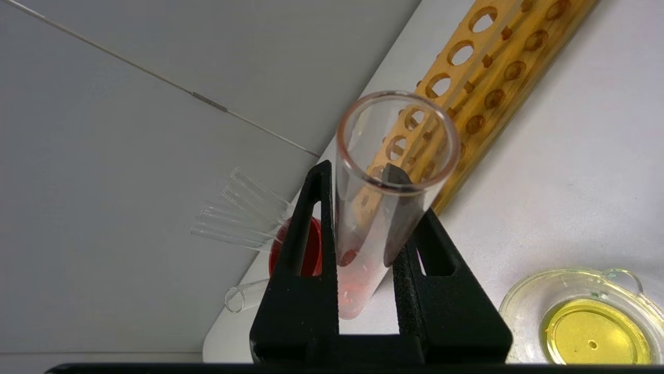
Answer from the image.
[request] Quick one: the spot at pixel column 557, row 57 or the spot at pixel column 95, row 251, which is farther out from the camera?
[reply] The spot at pixel column 95, row 251.
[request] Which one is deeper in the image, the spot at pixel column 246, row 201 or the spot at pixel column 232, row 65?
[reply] The spot at pixel column 246, row 201.
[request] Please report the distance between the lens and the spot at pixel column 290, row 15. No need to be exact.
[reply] 39 centimeters.
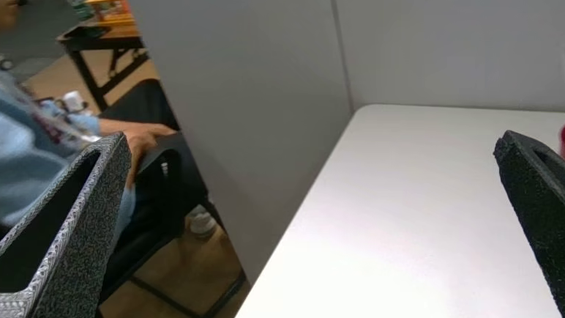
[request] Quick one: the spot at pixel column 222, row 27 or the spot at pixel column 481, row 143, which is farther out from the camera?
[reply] The spot at pixel column 222, row 27.
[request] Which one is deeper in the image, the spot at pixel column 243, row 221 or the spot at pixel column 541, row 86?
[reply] The spot at pixel column 243, row 221.
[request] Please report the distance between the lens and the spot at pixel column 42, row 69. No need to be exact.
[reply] 343 centimeters.
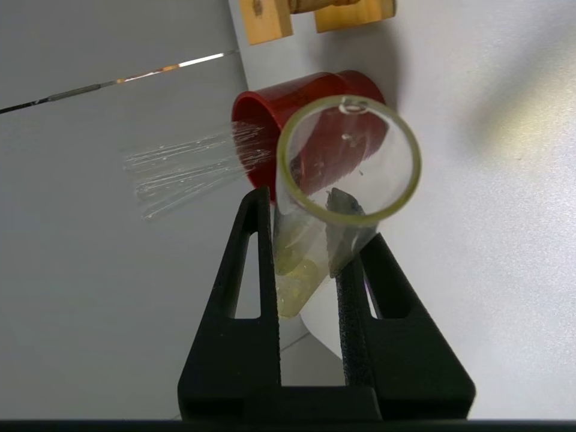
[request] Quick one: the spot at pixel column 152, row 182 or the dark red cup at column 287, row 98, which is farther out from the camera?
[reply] The spot at pixel column 152, row 182.
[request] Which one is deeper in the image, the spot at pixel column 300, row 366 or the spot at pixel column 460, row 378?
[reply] The spot at pixel column 300, row 366.
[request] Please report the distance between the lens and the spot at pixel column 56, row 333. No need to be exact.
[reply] 39 centimeters.
